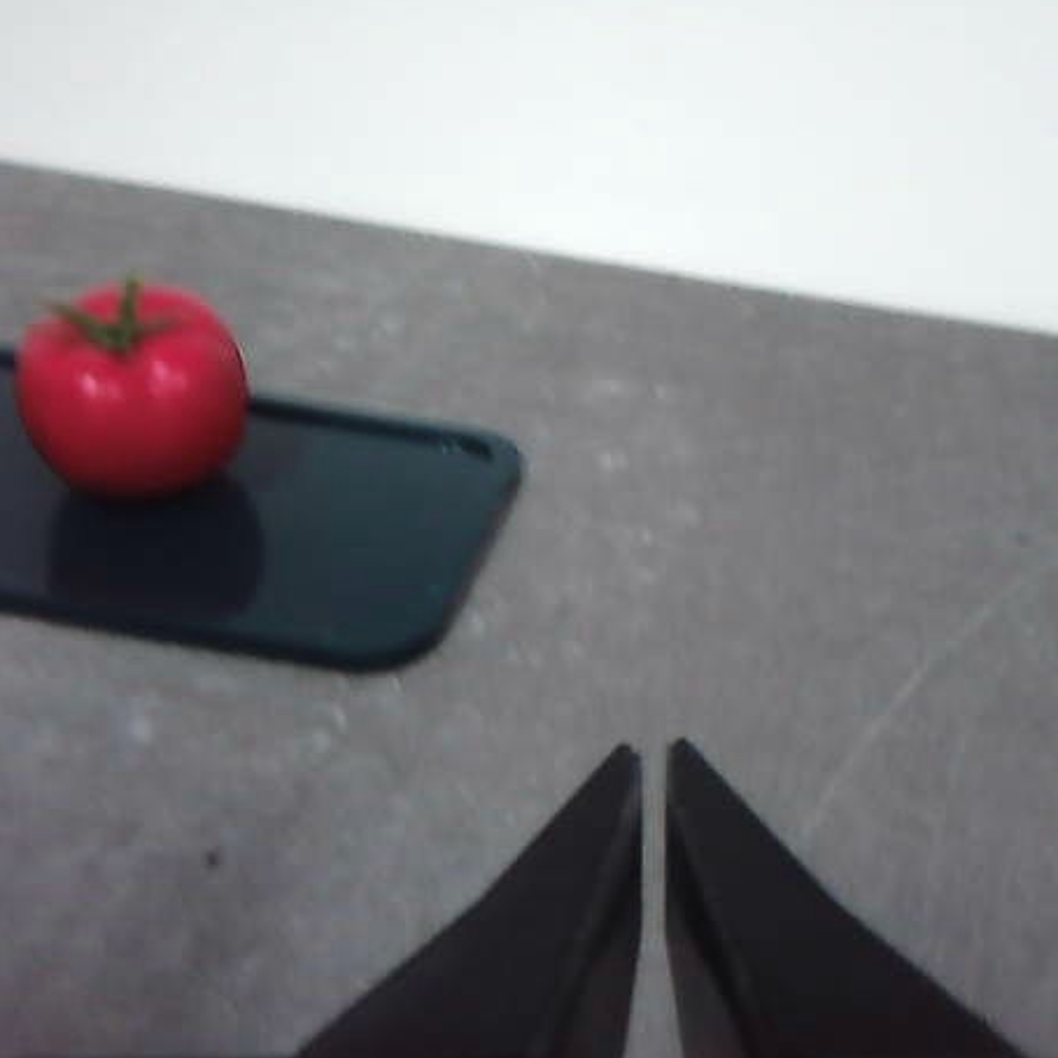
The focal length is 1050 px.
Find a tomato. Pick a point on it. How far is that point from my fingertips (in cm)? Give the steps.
Where the fingertips would meet: pixel (655, 778), depth ≈ 12.3 cm
Tomato: pixel (133, 392), depth ≈ 36.2 cm
Ahead = object depth - fingertip depth = 36.2 - 12.3 = 23.9 cm
Right of the fingertips ≈ -17.7 cm
Down from the fingertips ≈ -7.5 cm
Total distance = √(ahead² + right² + down²) = √(23.9² + (-17.7)² + (-7.5)²) = 30.7 cm
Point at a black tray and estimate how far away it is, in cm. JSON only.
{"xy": [348, 553], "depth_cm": 38.5}
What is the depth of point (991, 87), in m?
0.64
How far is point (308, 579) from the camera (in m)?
0.37
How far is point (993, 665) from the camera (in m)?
0.39
